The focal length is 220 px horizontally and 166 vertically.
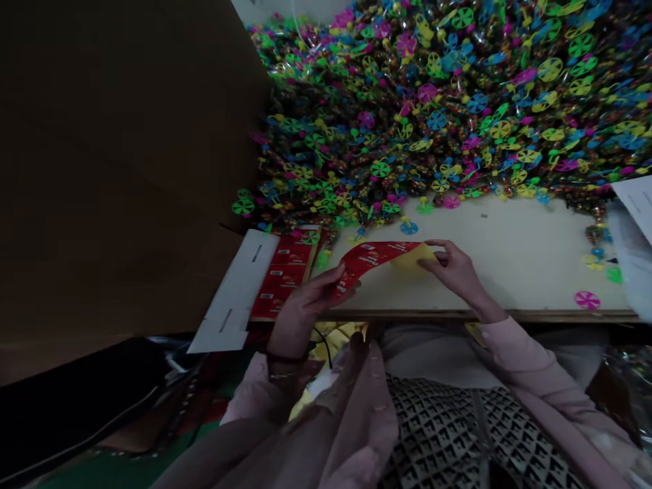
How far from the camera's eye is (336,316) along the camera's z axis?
0.412 meters

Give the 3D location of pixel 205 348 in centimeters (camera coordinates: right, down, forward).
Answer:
(-20.3, 24.5, 46.8)

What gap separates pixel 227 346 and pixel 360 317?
257mm

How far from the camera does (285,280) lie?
504 millimetres

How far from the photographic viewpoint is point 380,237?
1.641ft

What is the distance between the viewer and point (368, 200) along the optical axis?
52.0 cm

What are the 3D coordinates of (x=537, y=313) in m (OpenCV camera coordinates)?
(0.383, 0.173, 0.308)

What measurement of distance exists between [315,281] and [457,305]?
0.934 feet

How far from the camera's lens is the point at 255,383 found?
33.0cm

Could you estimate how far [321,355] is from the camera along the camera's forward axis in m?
1.019

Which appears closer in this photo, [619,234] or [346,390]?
[346,390]

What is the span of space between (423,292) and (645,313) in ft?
1.378

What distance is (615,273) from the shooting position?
0.293 meters

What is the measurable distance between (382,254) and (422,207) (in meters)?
0.274

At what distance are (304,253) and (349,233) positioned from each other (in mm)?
117

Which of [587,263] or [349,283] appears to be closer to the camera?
[349,283]

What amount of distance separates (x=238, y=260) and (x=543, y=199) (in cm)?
69.7

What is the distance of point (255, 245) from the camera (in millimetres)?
546

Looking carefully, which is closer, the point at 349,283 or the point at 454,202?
the point at 349,283

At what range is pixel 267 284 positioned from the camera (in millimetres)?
519

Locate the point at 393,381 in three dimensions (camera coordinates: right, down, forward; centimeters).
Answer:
(8.6, 23.7, 27.1)
